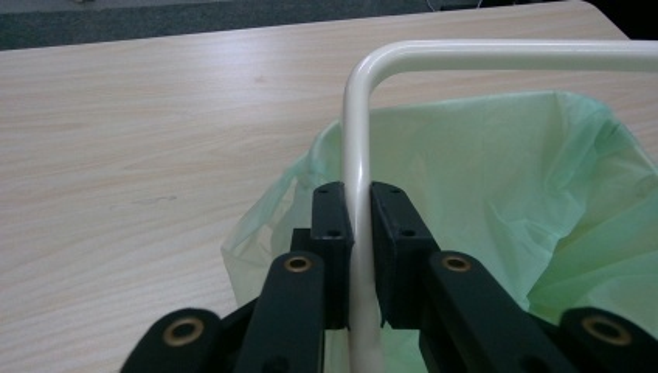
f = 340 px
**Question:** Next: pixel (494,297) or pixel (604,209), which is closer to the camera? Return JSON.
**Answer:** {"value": "pixel (494,297)"}

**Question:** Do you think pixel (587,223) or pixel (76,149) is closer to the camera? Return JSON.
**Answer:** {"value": "pixel (587,223)"}

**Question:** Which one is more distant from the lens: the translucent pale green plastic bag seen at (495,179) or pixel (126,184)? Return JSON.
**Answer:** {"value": "pixel (126,184)"}

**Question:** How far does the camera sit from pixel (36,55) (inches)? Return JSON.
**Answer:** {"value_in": 13.5}

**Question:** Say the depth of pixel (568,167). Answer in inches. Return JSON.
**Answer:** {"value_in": 7.0}

